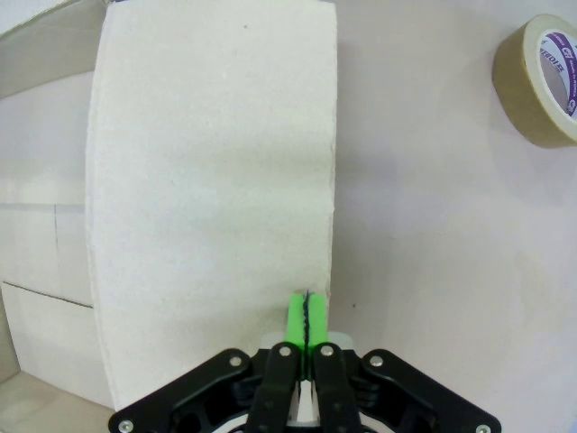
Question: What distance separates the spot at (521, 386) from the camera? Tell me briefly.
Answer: From the viewpoint of this photo, the spot at (521, 386) is 24.0 cm away.

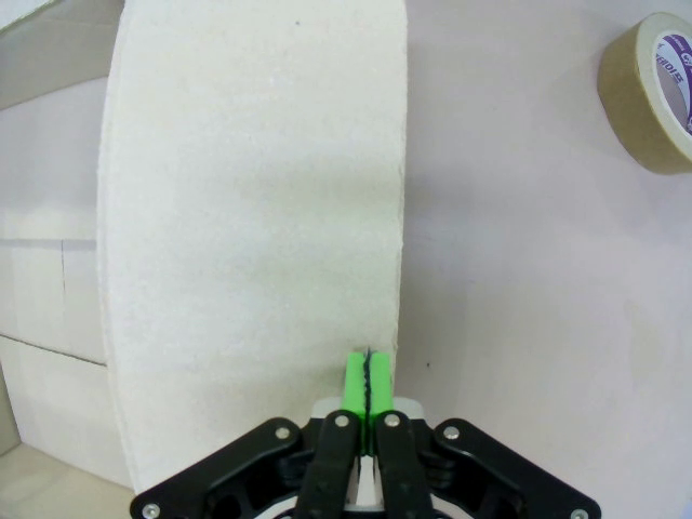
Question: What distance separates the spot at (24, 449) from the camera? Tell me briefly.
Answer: From the viewpoint of this photo, the spot at (24, 449) is 29.3 cm away.

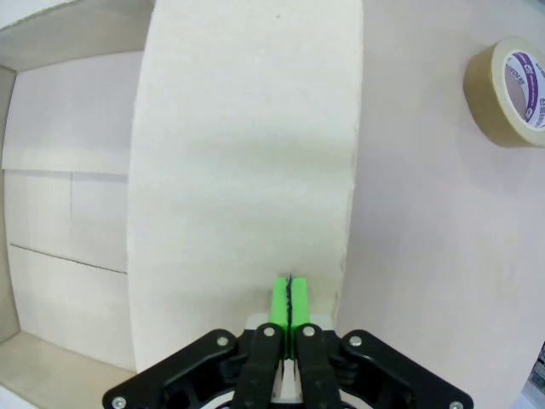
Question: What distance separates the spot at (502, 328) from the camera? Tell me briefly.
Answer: From the viewpoint of this photo, the spot at (502, 328) is 27.4 cm away.

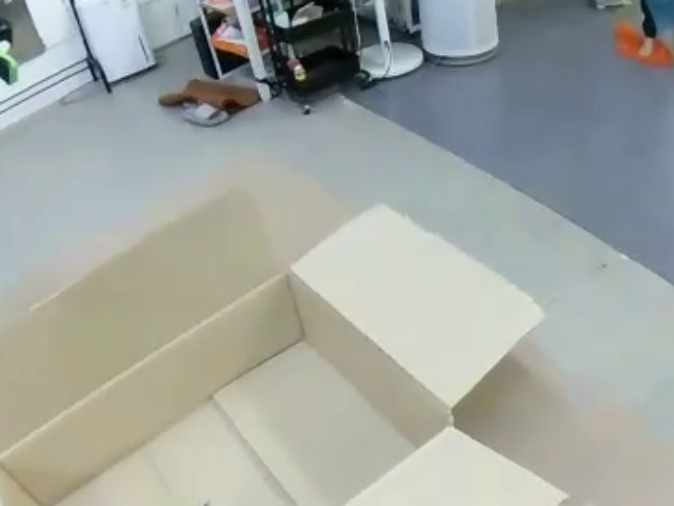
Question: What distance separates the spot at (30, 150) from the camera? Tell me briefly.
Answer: From the viewpoint of this photo, the spot at (30, 150) is 330.5 cm away.

